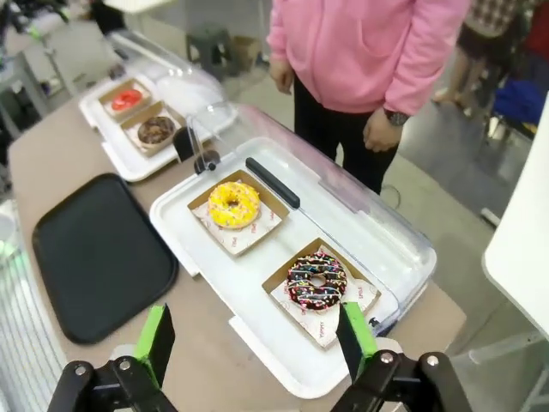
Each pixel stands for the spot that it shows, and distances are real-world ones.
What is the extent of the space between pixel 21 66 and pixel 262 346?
1.734 metres

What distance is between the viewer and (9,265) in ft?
2.332

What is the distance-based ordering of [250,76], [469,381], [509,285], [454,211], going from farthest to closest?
[250,76] → [454,211] → [469,381] → [509,285]

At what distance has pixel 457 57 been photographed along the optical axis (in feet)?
5.036

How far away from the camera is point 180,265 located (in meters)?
0.550

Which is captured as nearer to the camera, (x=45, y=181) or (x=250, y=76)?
(x=45, y=181)

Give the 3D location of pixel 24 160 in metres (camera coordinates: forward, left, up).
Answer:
(0.787, 0.801, 0.182)

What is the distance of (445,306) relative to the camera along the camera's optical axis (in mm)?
458

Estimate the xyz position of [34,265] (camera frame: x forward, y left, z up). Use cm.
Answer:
(57.2, 54.1, -11.5)

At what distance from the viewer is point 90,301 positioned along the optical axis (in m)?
0.515

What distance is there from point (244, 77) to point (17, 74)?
158.0 cm

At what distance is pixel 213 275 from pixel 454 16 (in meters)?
0.643

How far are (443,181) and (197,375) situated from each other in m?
1.646

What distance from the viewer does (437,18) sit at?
1.398 ft

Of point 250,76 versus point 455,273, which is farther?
point 250,76

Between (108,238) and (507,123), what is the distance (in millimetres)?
1735

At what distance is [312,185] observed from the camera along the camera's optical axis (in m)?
0.561

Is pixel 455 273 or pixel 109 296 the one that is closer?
pixel 109 296

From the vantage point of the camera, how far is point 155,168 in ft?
2.144

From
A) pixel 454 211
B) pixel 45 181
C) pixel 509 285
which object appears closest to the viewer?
pixel 509 285

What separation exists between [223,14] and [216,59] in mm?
1096

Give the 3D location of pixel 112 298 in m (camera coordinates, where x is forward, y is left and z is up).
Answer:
(0.515, 0.289, -0.152)

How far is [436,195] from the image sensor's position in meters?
1.552
